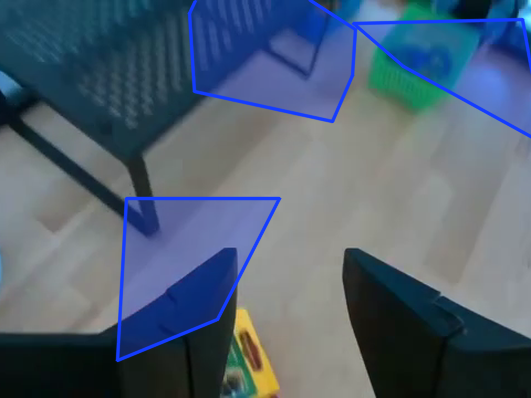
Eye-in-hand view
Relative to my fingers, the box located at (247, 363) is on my left.
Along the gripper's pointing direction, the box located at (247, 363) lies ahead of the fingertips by 0.125 meters.
